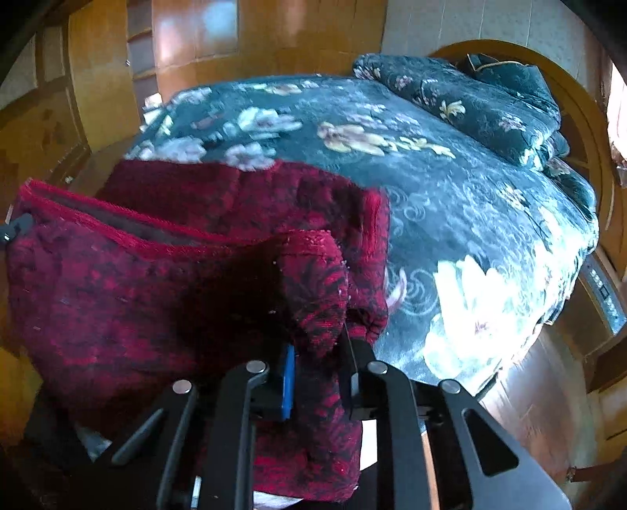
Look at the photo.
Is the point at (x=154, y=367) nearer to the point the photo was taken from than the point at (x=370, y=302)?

yes

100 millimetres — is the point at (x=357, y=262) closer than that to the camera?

no

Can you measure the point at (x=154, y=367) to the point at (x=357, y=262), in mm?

approximately 174 millimetres

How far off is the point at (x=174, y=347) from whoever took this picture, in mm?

approximately 133 millimetres

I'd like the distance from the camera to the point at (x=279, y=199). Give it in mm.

approximately 232 millimetres

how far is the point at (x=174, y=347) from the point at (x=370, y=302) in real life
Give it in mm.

approximately 146 millimetres

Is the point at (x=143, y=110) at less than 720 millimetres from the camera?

no

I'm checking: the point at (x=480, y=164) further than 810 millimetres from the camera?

no

